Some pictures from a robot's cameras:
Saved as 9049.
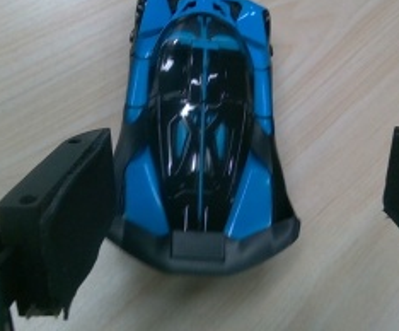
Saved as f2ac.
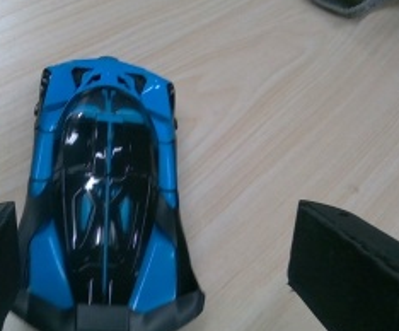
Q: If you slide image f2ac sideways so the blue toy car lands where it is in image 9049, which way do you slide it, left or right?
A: right
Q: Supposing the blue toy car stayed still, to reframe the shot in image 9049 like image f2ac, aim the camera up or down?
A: up
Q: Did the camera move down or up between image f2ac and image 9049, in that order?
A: down
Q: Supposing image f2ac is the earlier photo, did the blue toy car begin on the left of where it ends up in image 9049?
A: yes
